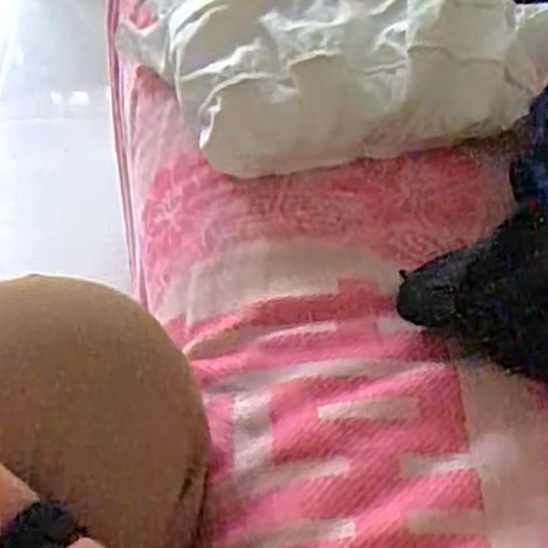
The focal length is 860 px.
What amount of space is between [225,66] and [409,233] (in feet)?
0.558

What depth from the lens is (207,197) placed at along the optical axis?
604 mm

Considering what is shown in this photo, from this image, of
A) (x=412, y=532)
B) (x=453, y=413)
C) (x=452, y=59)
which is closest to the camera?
(x=412, y=532)

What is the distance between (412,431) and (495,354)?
0.071 metres

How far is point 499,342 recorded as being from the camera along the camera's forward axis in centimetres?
49.2

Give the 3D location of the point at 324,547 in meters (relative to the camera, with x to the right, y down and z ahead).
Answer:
(0.024, 0.128, 0.427)

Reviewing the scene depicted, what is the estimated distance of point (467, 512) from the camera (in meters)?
0.430

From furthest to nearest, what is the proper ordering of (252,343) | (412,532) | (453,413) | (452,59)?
1. (452,59)
2. (252,343)
3. (453,413)
4. (412,532)

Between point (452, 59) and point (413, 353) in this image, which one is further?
point (452, 59)

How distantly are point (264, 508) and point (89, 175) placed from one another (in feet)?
2.657

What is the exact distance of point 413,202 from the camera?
0.574 metres

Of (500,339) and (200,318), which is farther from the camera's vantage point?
(200,318)

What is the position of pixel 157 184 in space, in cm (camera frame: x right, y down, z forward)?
(-8.5, -6.7, 63.7)

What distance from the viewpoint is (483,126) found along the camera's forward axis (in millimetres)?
602

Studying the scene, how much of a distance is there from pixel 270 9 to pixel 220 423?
0.996 ft

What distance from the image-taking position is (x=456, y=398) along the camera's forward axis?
0.473m

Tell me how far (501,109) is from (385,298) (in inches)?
7.20

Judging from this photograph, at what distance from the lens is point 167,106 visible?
2.223 feet

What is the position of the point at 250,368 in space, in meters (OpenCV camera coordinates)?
(-0.013, 0.053, 0.504)

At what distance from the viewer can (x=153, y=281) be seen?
59.2 cm

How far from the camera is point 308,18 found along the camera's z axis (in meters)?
0.605

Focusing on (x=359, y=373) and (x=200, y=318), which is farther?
(x=200, y=318)

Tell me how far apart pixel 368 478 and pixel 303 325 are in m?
0.105
